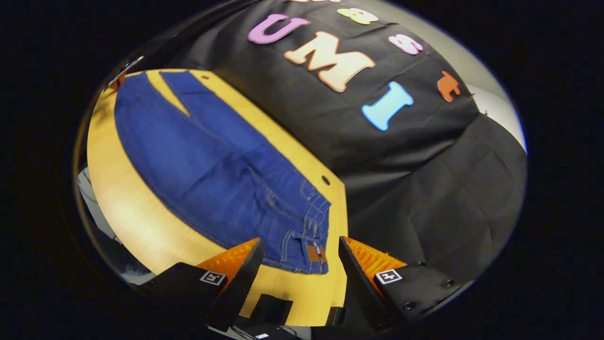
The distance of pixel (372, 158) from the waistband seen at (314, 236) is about 0.567 m.
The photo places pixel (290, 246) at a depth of 0.268 m.
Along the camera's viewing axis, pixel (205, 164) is 0.257 m out.
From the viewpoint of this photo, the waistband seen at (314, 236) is 0.329 m away.
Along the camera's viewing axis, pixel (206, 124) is 0.340 m out.
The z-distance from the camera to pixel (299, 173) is 0.528 m.
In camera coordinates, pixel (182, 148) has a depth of 0.231 m.
